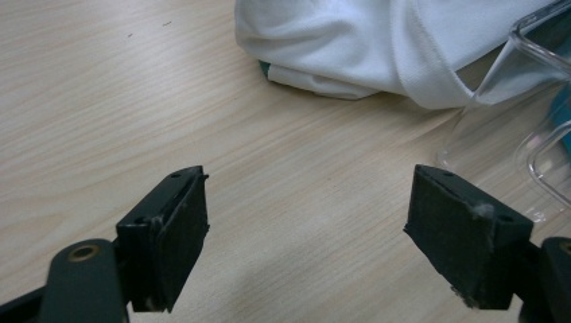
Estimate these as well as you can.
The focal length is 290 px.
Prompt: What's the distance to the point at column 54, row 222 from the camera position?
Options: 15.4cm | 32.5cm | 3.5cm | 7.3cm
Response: 15.4cm

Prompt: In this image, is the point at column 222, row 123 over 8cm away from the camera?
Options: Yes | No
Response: Yes

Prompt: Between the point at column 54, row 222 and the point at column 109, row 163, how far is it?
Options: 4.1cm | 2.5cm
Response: 4.1cm

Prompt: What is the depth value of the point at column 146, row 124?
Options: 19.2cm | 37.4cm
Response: 19.2cm

